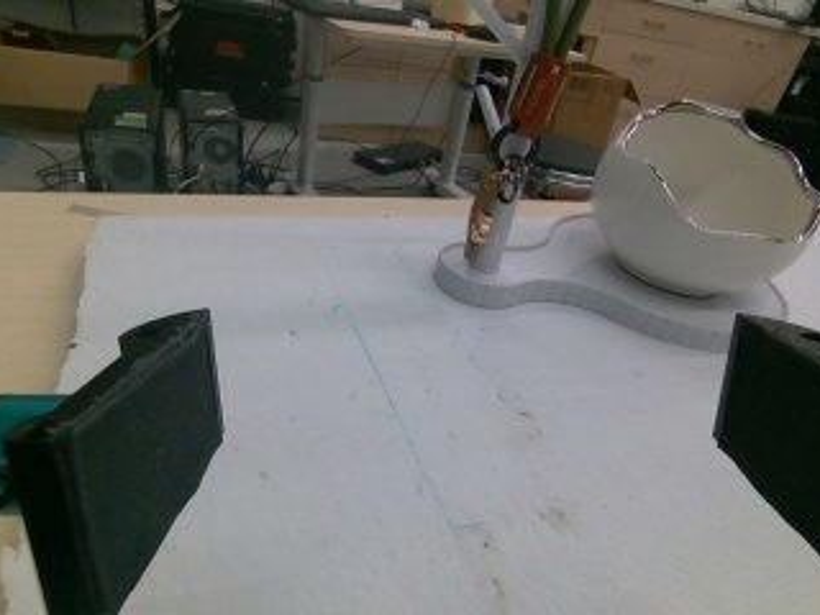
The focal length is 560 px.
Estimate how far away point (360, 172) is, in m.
2.291
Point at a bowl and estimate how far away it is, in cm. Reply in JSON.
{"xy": [708, 206], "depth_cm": 40.2}
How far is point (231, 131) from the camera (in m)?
1.525
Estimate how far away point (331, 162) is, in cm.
232.2
